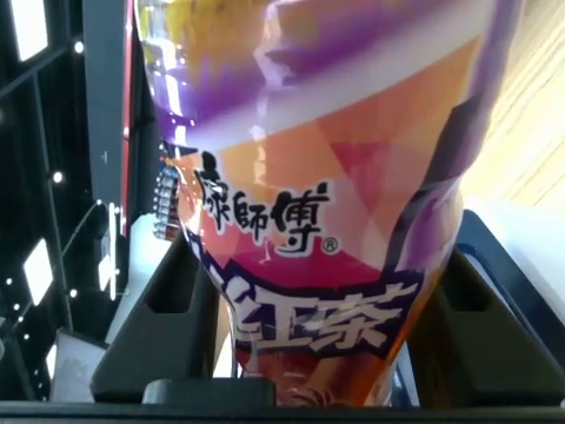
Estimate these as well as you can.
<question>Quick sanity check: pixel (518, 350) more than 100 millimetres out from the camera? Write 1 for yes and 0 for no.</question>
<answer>0</answer>
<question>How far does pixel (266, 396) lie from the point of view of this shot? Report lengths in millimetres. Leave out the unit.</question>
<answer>61</answer>
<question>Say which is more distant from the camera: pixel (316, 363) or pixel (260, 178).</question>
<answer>pixel (316, 363)</answer>
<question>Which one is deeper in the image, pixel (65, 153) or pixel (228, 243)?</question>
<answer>pixel (65, 153)</answer>
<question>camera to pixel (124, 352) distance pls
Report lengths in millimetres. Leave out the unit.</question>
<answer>71</answer>
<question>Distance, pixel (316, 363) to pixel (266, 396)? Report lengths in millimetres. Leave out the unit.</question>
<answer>24</answer>
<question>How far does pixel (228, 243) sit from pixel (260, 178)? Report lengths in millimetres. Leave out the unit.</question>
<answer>15</answer>
